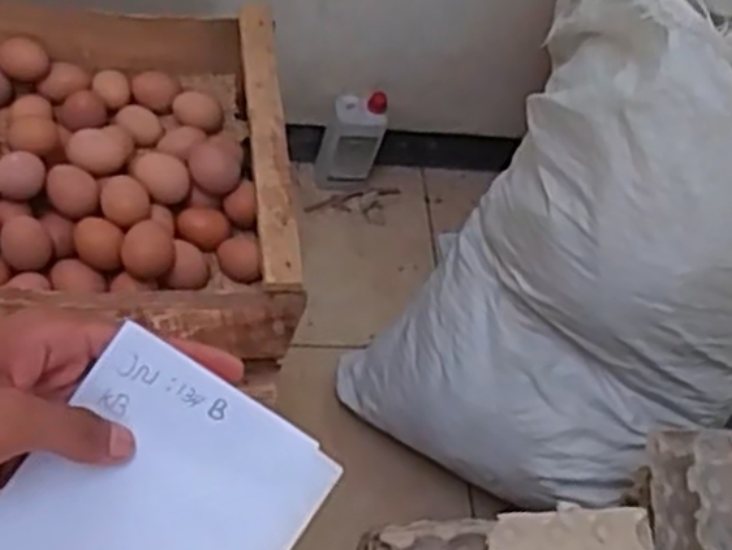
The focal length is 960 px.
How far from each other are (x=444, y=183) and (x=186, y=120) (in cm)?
99.3

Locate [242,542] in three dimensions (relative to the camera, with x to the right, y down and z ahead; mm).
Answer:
(-51, 110, 401)

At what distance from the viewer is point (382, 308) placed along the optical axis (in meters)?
1.66

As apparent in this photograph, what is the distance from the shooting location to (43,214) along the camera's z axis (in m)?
0.86

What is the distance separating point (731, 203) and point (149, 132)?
62.7 cm

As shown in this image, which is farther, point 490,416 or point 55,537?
point 490,416

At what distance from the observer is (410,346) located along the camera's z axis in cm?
143.8

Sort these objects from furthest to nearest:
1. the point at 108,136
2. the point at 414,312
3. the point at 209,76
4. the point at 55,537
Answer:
1. the point at 414,312
2. the point at 209,76
3. the point at 108,136
4. the point at 55,537

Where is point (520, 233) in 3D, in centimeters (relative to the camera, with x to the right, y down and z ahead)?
(20.5, -5.5, 126.3)

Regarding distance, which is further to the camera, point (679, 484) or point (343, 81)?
point (343, 81)

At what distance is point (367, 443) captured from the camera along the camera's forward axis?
1.51 metres

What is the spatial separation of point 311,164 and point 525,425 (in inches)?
26.87

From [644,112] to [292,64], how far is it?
726 millimetres

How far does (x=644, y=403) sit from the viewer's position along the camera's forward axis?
1301 millimetres

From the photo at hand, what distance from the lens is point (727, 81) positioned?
972mm

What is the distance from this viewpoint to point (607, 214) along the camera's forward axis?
1120 mm

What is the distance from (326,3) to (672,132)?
0.65m

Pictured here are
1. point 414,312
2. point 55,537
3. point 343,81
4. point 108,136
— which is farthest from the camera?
point 343,81

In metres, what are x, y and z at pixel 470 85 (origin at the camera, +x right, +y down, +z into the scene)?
(0.186, -0.336, 1.680)

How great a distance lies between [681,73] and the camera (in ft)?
3.19

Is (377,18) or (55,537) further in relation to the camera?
(377,18)

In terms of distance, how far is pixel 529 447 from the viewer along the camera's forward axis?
1.34 metres

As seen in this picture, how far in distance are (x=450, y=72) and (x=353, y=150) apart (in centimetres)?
22.7
